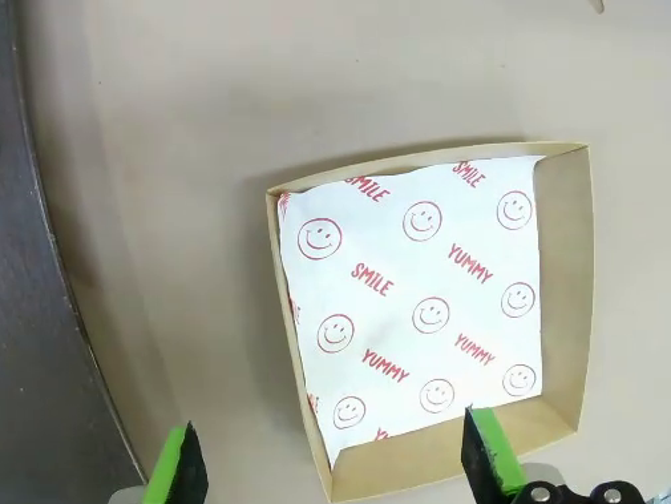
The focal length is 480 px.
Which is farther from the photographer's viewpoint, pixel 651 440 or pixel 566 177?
pixel 651 440

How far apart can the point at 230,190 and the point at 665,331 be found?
260 mm

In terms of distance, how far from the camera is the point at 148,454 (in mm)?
211

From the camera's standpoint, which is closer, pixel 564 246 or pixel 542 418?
pixel 564 246

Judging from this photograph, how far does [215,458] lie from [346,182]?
146 millimetres

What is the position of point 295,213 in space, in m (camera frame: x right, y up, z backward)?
(-0.016, 0.015, -0.190)

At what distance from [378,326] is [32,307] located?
0.156 m

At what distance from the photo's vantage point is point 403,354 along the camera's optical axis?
21.8 cm

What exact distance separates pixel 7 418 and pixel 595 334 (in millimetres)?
314

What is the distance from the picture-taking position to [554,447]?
250 mm

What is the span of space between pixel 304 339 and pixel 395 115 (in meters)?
0.103

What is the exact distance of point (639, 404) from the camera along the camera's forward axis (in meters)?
0.255

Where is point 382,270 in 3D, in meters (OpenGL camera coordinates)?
(0.020, -0.008, -0.206)

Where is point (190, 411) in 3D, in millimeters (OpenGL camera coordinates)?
(-68, -74, -209)

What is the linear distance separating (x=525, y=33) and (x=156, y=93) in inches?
6.33

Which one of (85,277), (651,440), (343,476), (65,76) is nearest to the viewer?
(65,76)

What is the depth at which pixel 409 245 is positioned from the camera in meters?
0.205

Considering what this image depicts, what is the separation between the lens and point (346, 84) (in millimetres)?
186

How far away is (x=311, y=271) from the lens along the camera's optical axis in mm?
200

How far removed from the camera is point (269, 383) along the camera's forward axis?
211 millimetres

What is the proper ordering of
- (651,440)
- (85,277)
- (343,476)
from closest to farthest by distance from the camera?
(85,277) < (343,476) < (651,440)

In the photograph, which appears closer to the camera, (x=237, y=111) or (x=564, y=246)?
(x=237, y=111)

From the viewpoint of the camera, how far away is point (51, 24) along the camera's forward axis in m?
0.161
